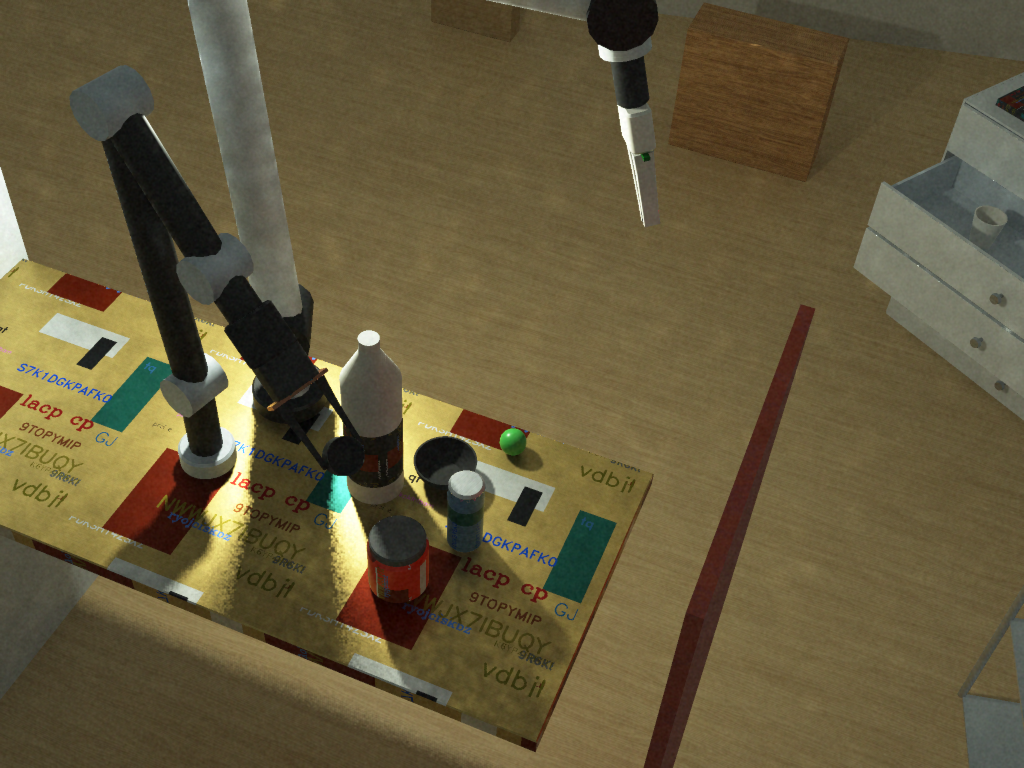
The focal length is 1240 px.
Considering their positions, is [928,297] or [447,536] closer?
[447,536]

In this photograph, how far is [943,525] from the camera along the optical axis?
3.07 metres

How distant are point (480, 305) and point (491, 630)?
1886mm

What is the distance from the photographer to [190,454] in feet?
6.19

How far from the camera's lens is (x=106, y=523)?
1.83 m

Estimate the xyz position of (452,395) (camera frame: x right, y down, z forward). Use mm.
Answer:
(-158, 31, 3287)

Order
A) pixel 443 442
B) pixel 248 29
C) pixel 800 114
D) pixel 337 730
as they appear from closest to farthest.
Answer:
pixel 248 29 → pixel 443 442 → pixel 337 730 → pixel 800 114

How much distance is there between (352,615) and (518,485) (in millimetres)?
340

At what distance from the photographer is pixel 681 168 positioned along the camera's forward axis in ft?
13.24

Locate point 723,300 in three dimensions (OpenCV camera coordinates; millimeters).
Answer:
(617, -243, 3602)

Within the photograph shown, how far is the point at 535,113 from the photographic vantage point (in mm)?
4211

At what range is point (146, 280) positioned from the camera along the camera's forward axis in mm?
1651

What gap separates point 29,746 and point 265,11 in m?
2.94

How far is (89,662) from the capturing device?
8.814 ft

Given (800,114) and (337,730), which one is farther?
(800,114)

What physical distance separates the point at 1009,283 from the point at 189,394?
1.98 metres

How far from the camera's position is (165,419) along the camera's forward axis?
1.98 meters
